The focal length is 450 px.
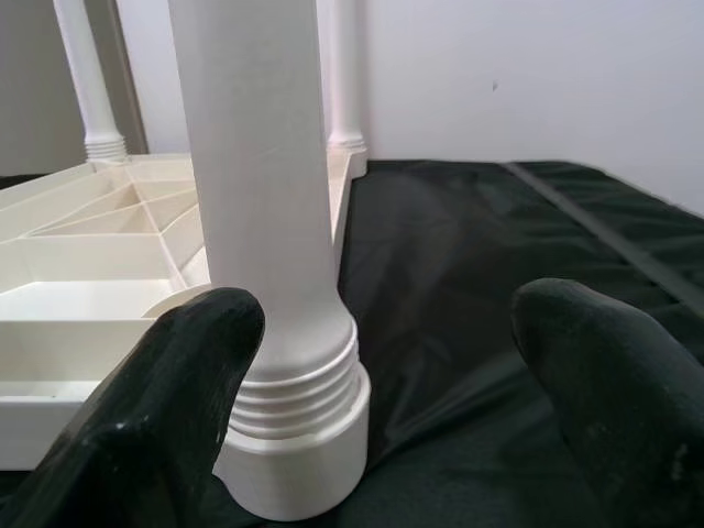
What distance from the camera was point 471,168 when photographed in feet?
1.930

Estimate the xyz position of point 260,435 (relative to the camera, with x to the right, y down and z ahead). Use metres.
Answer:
(-0.028, 0.052, 0.131)

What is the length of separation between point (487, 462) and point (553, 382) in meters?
0.078

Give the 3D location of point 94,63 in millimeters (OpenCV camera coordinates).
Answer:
(-317, -238, 544)

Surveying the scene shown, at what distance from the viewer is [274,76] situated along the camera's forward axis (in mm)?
112

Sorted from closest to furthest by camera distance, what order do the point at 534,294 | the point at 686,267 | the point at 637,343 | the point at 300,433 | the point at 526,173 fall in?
the point at 637,343 < the point at 534,294 < the point at 300,433 < the point at 686,267 < the point at 526,173

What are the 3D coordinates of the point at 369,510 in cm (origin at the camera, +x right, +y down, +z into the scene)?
(0.5, 7.6, 13.3)

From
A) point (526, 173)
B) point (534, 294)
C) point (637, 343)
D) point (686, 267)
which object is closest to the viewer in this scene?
point (637, 343)

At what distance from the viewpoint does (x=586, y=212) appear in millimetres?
387

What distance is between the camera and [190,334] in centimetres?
7.3

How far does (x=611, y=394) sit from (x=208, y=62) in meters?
0.110

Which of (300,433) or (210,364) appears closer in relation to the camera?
(210,364)

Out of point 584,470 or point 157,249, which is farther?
point 157,249

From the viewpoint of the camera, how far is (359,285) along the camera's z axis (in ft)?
0.897

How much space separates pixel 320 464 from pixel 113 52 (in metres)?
0.683

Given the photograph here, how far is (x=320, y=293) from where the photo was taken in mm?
137

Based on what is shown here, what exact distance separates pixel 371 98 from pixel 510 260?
1.241 ft

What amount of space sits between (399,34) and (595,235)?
0.380m

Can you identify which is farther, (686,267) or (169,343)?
(686,267)

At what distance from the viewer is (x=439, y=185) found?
505 millimetres

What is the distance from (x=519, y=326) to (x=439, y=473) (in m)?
0.075

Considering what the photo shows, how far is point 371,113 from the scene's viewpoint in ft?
1.979

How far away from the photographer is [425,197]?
46.5 cm
